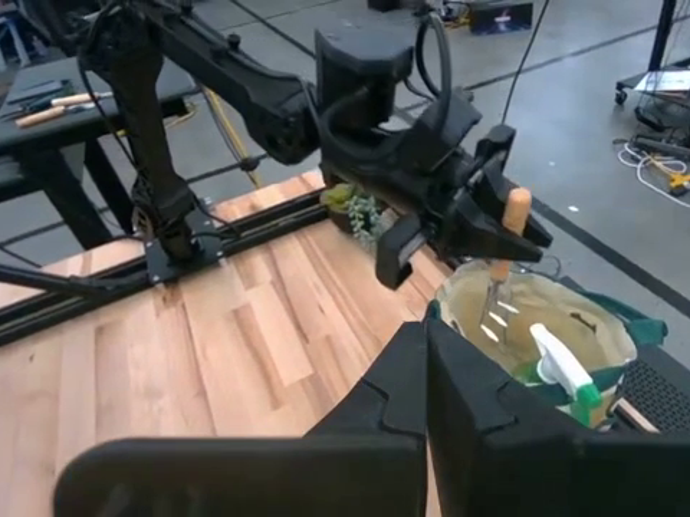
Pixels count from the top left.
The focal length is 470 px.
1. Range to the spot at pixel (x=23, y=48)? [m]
Roughly 4.20 m
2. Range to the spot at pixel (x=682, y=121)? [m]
Roughly 2.38 m
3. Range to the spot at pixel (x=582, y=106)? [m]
Roughly 2.82 m
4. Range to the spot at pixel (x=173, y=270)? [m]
Roughly 0.79 m
